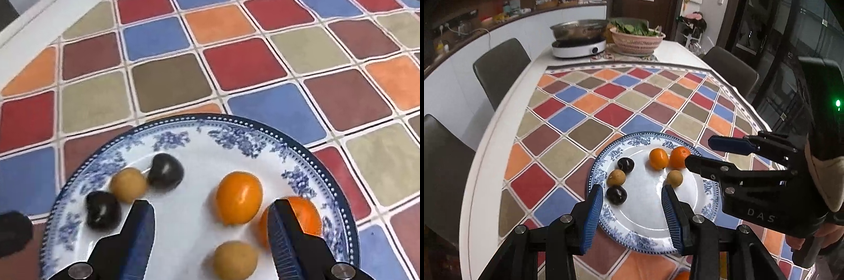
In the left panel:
Operator: The oranges at 239,197 is how far from the camera (cm)?
Robot: about 20.8 cm
Operator: How broad is the oranges at 239,197 (cm)?
Robot: about 3.2 cm
Operator: What's the camera's distance to the plums at 103,210 (cm)?
Robot: about 20.8 cm
